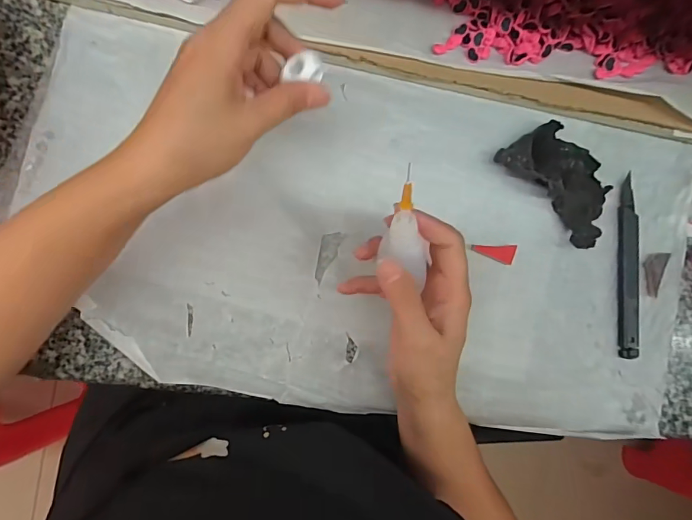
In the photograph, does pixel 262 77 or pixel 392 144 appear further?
pixel 392 144

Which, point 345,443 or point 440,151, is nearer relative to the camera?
point 345,443

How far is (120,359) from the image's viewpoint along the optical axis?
0.297 metres

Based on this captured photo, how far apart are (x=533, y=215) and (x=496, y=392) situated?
0.473 feet

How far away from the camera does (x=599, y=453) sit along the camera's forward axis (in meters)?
1.275

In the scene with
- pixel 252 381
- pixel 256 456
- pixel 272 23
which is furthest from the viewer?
pixel 252 381

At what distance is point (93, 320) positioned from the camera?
29.1 cm

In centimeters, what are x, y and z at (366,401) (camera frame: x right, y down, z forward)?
(1.6, 10.6, 31.8)

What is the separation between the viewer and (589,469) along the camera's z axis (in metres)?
1.315

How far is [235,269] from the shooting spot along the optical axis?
30.8 cm

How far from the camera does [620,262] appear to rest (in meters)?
0.351

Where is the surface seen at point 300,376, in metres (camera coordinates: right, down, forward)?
(-0.034, 0.087, 0.312)

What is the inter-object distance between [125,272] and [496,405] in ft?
0.977

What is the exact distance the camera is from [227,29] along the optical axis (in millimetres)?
192

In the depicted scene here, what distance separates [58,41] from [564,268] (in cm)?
42.1

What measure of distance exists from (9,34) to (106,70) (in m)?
0.070

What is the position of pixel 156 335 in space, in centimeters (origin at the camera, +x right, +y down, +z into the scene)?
(-13.5, 5.4, 30.0)

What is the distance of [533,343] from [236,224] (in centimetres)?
25.1

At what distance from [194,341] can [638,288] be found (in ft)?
1.168

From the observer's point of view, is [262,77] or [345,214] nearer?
[262,77]

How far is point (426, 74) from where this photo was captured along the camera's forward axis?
321 millimetres

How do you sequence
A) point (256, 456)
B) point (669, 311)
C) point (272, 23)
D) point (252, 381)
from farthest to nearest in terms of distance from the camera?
1. point (669, 311)
2. point (252, 381)
3. point (256, 456)
4. point (272, 23)

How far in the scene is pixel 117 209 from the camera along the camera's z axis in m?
0.200
